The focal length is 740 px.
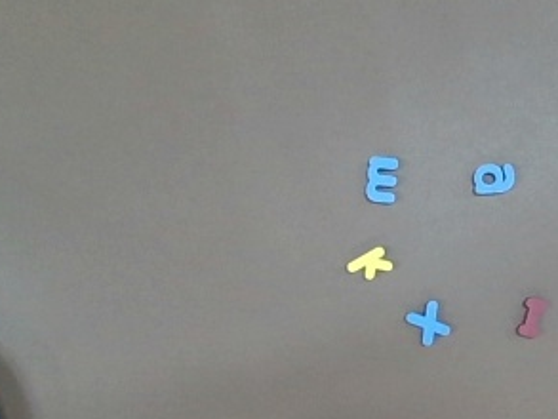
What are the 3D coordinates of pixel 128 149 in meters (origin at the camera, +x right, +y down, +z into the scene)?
(-0.121, -0.047, 0.649)

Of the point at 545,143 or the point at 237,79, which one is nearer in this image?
the point at 545,143

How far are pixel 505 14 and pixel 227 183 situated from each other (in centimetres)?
26.6

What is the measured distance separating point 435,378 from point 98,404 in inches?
11.38

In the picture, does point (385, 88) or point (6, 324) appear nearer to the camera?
point (385, 88)

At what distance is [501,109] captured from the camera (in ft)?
1.961

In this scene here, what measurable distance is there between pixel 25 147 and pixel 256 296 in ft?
0.746

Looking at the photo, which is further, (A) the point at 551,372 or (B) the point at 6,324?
(B) the point at 6,324

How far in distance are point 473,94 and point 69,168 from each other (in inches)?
13.39

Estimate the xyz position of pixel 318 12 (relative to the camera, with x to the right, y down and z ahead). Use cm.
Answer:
(3.5, -15.9, 62.6)

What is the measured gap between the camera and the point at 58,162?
0.659 meters

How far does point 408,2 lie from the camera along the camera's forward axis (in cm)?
61.3

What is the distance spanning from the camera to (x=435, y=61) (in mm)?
608

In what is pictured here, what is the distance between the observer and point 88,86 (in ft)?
2.153

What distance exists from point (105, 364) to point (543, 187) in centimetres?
39.8

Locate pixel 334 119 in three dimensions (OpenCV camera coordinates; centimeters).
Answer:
(4.7, -7.3, 62.1)

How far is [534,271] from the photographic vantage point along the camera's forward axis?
587 millimetres

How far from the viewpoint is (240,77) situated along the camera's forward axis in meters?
0.635

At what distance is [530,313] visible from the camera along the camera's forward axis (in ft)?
1.902

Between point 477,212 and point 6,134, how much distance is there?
0.396 meters

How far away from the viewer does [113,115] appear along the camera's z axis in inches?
25.67
